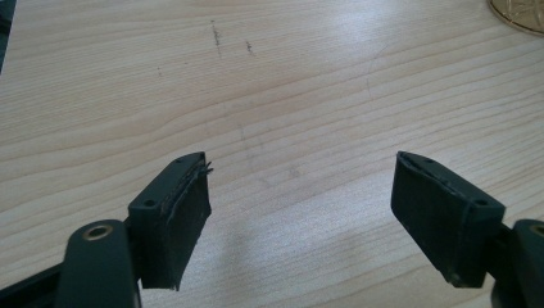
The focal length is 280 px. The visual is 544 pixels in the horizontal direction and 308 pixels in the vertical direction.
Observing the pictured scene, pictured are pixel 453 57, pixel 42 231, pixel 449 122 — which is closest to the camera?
pixel 42 231

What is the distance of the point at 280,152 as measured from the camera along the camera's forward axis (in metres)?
0.16

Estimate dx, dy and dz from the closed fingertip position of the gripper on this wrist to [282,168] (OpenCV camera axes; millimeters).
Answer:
(-4, 0, 37)

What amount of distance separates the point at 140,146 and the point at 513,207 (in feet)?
0.65

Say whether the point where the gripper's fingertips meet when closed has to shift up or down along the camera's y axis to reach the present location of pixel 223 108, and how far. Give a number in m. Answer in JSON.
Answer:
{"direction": "up", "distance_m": 0.036}

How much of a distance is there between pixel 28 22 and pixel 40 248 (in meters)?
0.19

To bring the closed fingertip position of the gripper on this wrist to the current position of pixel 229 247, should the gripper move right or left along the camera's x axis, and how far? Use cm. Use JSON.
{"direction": "left", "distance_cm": 3.0}

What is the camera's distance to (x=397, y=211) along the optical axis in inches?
3.97

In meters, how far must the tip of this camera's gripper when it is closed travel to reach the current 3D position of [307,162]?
0.04

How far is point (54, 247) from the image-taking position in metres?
0.14

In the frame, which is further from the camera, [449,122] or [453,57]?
[453,57]

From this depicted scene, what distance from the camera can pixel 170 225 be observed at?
6.9 centimetres

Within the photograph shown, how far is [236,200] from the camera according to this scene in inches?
5.63

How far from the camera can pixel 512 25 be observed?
0.649 ft

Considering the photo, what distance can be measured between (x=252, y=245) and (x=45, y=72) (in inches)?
7.38

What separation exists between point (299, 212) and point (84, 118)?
0.14 m

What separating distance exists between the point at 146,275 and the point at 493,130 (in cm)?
18.6

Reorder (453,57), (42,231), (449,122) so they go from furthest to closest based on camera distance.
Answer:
1. (453,57)
2. (449,122)
3. (42,231)

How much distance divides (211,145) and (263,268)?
0.07 m

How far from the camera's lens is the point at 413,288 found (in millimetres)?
121

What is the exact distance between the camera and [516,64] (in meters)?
0.18

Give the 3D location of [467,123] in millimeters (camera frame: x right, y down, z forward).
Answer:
(113, -18, 160)

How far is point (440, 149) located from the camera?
0.501 feet

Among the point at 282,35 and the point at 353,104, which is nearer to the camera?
the point at 353,104

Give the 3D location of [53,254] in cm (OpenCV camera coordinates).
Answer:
(-10.5, 4.8, 13.3)

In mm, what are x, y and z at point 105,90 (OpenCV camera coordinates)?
(-109, -42, 181)

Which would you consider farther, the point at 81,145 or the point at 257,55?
the point at 257,55
